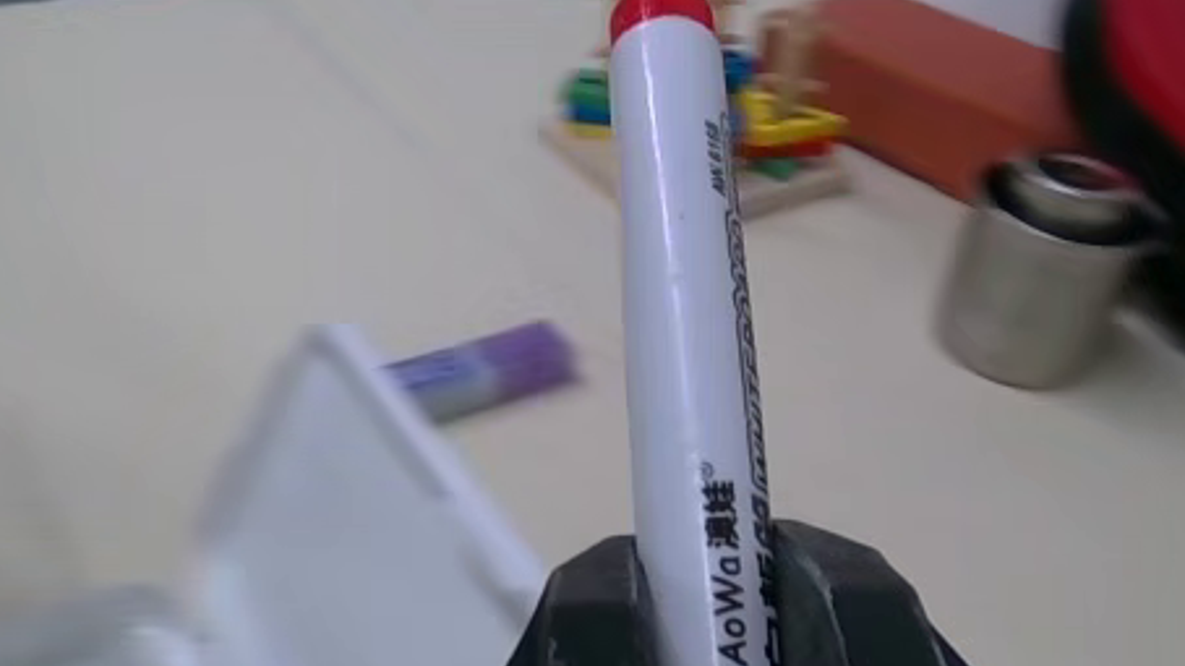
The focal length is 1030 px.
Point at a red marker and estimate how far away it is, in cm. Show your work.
Location: (692, 395)
Edge pixels: (638, 535), (769, 525)
Span in the image = sqrt((769 - 638)^2 + (535 - 525)^2) = 131 px
Actual span: about 1.2 cm
Distance from the camera = focal length * actual span / span in the image = 1030 * 1.2 / 131 = 9.4 cm
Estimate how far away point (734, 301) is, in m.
0.108
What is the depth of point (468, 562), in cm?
20.8
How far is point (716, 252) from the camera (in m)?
0.109
